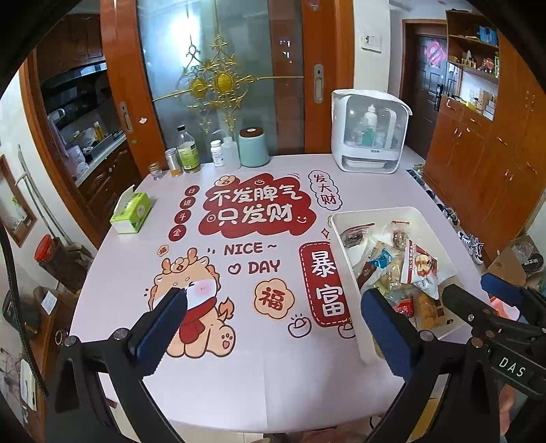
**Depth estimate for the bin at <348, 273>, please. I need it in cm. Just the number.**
34.2

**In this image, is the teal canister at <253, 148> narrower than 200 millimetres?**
yes

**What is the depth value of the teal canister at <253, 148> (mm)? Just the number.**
697

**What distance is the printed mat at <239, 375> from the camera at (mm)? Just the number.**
294

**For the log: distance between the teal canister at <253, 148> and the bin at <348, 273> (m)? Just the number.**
0.544

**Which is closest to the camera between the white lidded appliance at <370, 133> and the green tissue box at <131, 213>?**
green tissue box

